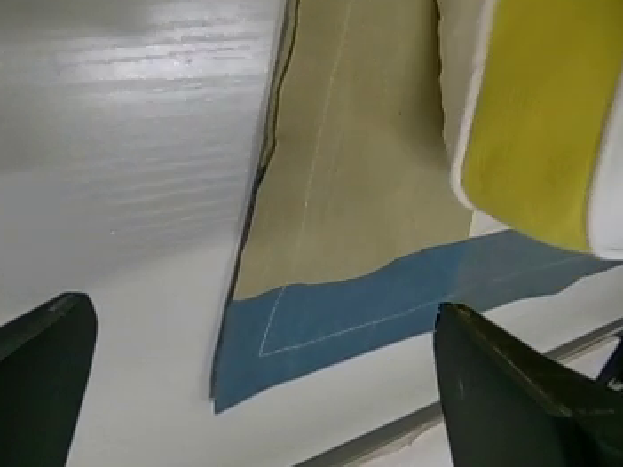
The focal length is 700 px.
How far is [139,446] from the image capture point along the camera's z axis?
253 mm

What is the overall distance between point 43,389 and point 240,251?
10.6 cm

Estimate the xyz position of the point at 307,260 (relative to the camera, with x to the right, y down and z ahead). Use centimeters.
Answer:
(-0.1, 0.9, 24.1)

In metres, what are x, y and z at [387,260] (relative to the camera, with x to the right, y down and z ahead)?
(0.029, 0.010, 0.267)

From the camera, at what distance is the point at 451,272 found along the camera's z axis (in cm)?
30.1

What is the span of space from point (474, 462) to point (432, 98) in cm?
13.8

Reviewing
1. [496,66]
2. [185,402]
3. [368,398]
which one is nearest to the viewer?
[496,66]

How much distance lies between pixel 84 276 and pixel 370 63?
0.101 metres

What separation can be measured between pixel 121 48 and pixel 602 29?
0.113 metres

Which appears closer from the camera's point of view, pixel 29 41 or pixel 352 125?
pixel 29 41

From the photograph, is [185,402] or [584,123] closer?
[584,123]

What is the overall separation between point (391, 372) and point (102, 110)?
0.208 m

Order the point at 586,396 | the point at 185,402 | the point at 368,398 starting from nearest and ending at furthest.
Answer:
the point at 586,396 < the point at 185,402 < the point at 368,398

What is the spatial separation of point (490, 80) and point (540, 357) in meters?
0.105

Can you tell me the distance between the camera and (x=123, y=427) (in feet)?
0.787

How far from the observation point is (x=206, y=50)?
171 millimetres

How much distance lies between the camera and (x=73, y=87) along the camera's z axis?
15.7 centimetres

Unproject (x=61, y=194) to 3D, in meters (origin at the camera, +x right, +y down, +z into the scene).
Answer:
(-0.062, -0.010, 0.171)

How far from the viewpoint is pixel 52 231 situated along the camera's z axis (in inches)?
6.94

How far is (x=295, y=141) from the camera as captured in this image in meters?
0.205

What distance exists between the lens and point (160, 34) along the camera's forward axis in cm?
16.1

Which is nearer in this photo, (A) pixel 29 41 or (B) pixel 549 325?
(A) pixel 29 41

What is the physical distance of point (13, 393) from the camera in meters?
0.106
